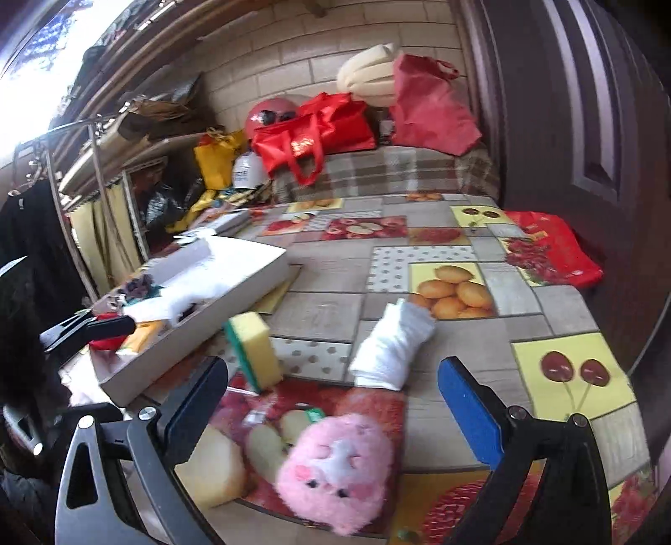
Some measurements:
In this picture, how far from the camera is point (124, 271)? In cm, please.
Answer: 116.0 centimeters.
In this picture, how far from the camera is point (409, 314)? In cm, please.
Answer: 21.0 centimeters.
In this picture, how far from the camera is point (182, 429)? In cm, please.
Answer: 6.4 centimeters.
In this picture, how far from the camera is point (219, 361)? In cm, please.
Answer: 10.1 centimeters.
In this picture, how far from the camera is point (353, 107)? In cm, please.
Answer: 68.5 centimeters.
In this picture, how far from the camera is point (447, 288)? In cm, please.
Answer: 29.2 centimeters.
